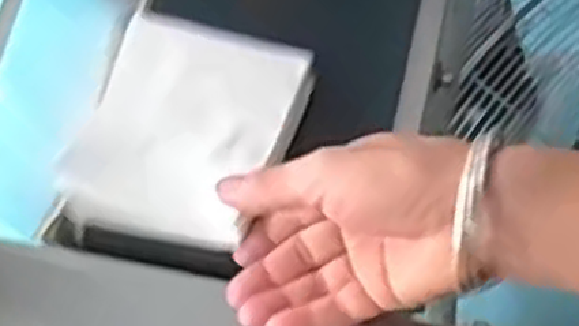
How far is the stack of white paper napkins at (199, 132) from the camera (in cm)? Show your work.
Edge pixels: (234, 33), (132, 233)
Actual span: about 11.3 cm
Apparent span = sqrt((234 - 132)^2 + (233 - 33)^2) = 225 px
Focal length: about 1030 px
Distance = focal length * actual span / apparent span = 1030 * 11.3 / 225 = 51.7 cm
